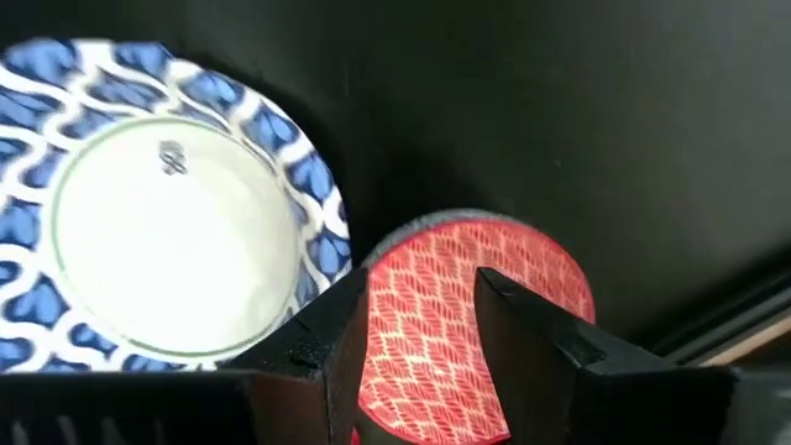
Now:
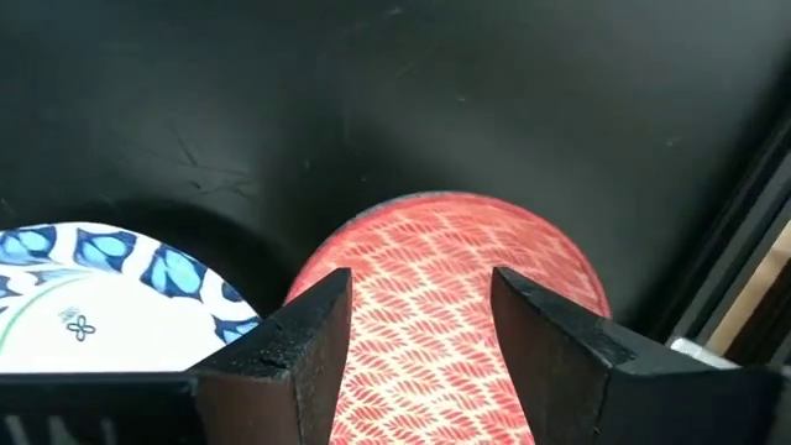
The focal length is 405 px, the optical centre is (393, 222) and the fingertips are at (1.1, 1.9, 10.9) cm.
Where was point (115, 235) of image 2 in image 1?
[286, 122]
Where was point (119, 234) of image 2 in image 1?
[289, 122]
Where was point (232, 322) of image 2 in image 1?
[335, 235]
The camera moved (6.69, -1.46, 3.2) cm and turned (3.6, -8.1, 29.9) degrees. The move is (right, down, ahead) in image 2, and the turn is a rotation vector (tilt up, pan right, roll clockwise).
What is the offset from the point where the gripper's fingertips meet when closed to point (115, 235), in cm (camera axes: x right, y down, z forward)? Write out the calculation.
In image 1: (286, 122)
Lens distortion: small
With the camera's turn undone = (286, 122) rotated by (-3.6, 8.1, -29.9) degrees = (316, 200)
Parallax in x = 316 - 115 = 201 px
Pixels from centre = 316 - 393 = -77 px
Depth = (focal length * move right - pixels from centre * move ahead) / parallax = (405 * 6.69 - (-77) * 3.2) / 201 = (2709.45 - (-246.4)) / 201 = 2955.85 / 201 = 14.7 cm
Right of the camera = (x - centre x) * depth / focal length = (115 - 393) * 14.7 / 405 = -10.1 cm
Down from the camera = (y - centre y) * depth / focal length = (235 - 222) * 14.7 / 405 = 0.5 cm
Offset = (right, down, depth) - fingertips = (-10.1, 0.5, 14.7) - (1.1, 1.9, 10.9) = (-11.2, -1.4, 3.8) cm
Would closing now pinch that exact spot? no
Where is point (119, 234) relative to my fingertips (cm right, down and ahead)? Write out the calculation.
In image 1: (289, 122)
Lens distortion: small
With the camera's turn undone = (289, 122) rotated by (-3.6, 8.1, -29.9) degrees = (319, 198)
Parallax in x = 319 - 119 = 200 px
Pixels from centre = 319 - 393 = -74 px
Depth = (focal length * move right - pixels from centre * move ahead) / parallax = (405 * 6.69 - (-74) * 3.2) / 200 = (2709.45 - (-236.8)) / 200 = 2946.25 / 200 = 14.7 cm
Right of the camera ~ -10.1 cm
Down from the camera ~ 0.5 cm
Offset = (right, down, depth) - fingertips = (-10.1, 0.5, 14.7) - (1.1, 1.9, 10.9) = (-11.2, -1.4, 3.8) cm
Would closing now pinch that exact spot? no
